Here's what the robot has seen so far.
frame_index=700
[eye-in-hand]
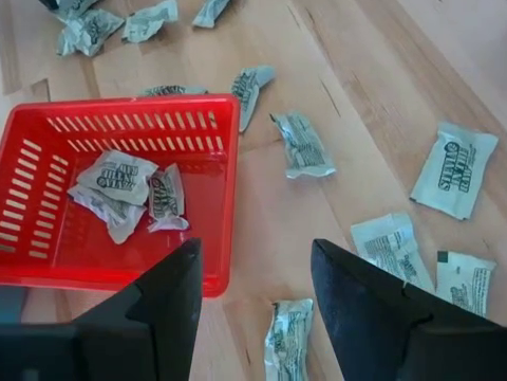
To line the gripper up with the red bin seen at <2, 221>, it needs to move 0.149 metres to the left.
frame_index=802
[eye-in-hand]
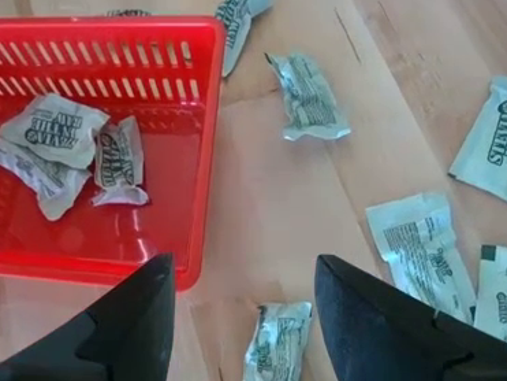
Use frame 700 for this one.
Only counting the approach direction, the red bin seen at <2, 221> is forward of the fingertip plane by 0.093 metres.
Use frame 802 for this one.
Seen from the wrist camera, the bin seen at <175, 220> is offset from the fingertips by 0.025 metres to the left.
